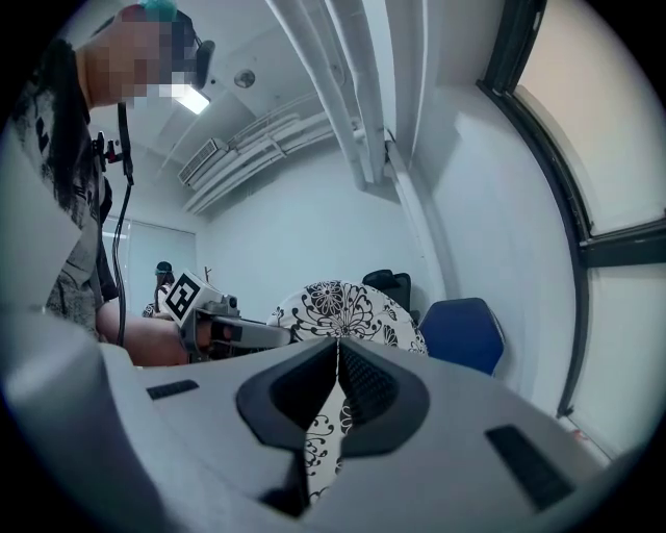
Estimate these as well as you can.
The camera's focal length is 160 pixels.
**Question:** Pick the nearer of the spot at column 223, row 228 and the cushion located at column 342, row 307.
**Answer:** The cushion located at column 342, row 307.

